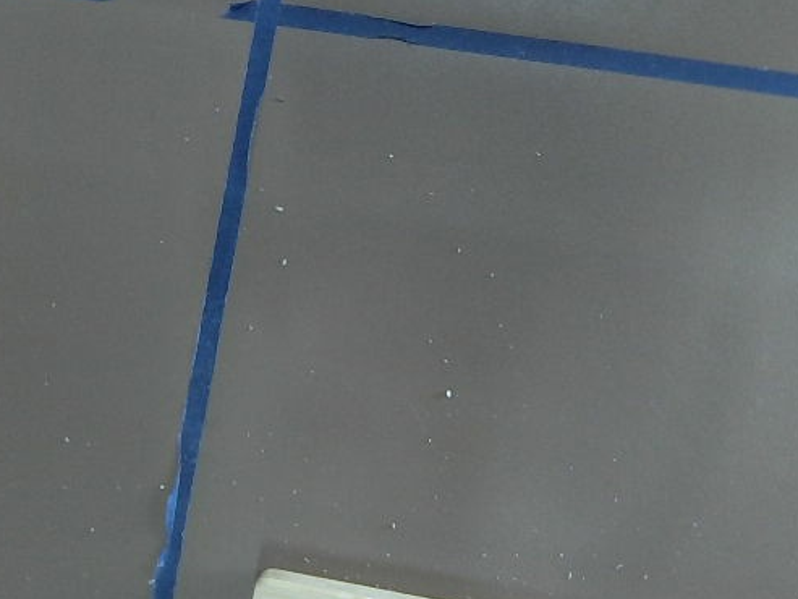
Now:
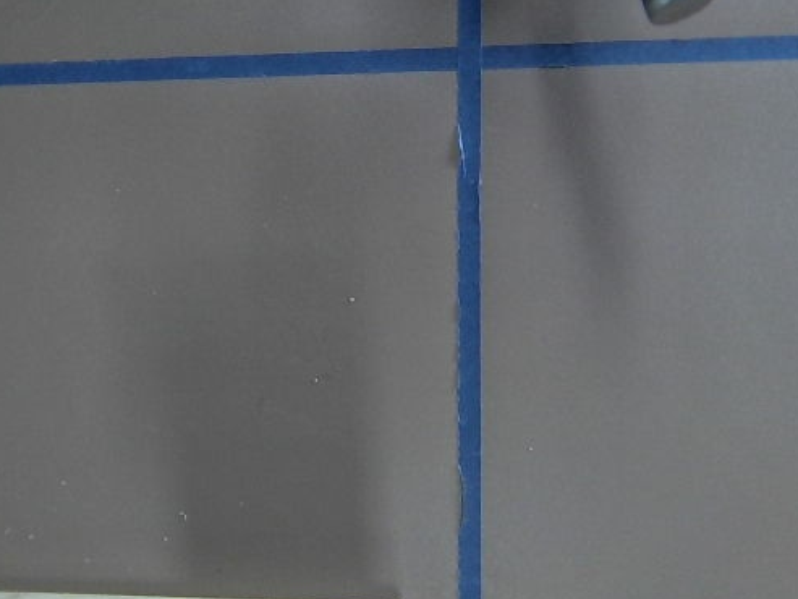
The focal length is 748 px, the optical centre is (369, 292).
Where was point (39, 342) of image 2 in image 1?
[692, 367]
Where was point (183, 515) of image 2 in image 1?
out of view
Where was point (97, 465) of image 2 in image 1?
[737, 512]
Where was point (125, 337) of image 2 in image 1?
[794, 379]
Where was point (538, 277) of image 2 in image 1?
out of view
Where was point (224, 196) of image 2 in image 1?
out of view
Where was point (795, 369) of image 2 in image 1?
out of view
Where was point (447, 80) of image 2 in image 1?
out of view
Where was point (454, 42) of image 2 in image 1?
out of view
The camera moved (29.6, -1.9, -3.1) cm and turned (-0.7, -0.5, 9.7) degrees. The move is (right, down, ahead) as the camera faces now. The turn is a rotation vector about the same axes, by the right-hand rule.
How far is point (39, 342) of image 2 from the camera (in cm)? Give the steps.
In image 1: (692, 367)
Lens distortion: small
Without the rotation = (692, 367) rotated by (0.7, 0.5, -9.7) degrees = (707, 302)
Shift in x = 707 - 39 = 668 px
Pixels from centre = 707 - 369 = 338 px
Depth = (focal length * move right - pixels from centre * move ahead) / shift = (748 * 29.6 - 338 * (-3.1)) / 668 = (22140.8 - (-1047.8)) / 668 = 23188.6 / 668 = 34.7 cm
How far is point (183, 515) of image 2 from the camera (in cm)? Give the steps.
In image 1: out of view, so can't triangulate
Depth by eye ≈ 34.2 cm
